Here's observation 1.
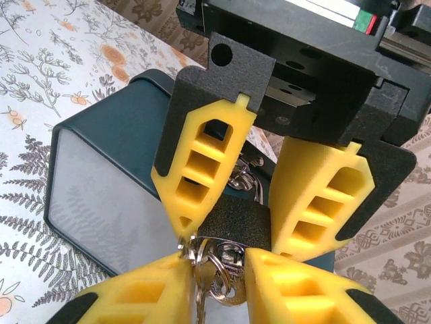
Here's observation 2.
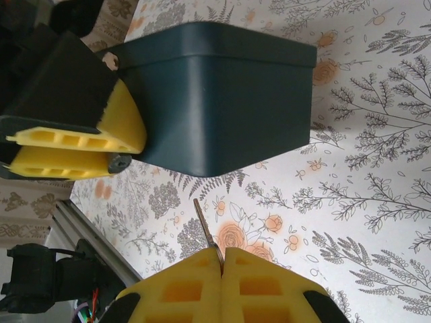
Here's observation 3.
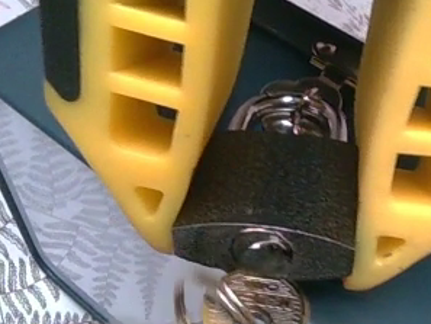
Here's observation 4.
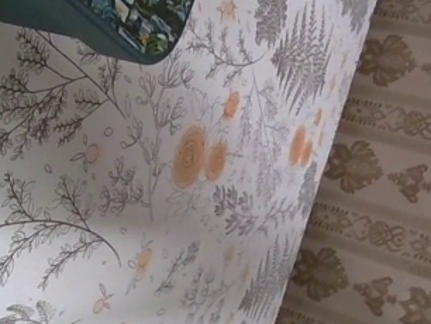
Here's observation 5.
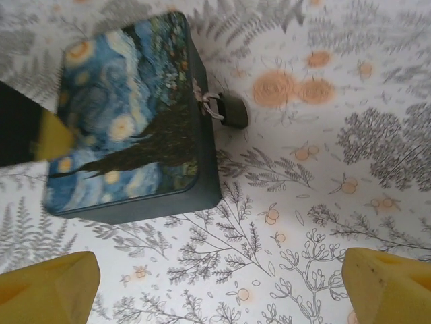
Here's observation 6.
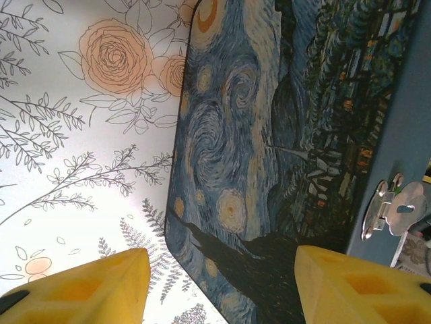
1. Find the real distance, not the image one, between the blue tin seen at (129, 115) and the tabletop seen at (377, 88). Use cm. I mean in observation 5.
22.4
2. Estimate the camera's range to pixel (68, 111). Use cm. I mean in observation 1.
28.0
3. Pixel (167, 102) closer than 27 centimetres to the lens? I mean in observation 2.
Yes.
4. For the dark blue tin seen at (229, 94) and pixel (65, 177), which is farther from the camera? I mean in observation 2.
pixel (65, 177)
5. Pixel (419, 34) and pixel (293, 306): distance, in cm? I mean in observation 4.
37.4
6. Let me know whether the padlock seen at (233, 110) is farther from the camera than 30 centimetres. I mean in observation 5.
No.
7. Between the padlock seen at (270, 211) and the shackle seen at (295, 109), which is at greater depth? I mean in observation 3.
shackle
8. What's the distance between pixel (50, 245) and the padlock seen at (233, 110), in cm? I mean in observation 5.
23.8
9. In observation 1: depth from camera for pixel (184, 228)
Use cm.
10.1
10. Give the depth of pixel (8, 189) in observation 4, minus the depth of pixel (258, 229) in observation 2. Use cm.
-6.8
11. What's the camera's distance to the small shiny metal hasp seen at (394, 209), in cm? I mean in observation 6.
10.4
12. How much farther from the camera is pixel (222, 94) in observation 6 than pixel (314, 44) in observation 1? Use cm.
6.8
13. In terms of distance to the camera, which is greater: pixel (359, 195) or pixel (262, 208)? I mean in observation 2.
pixel (262, 208)
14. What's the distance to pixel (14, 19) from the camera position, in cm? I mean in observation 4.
14.4
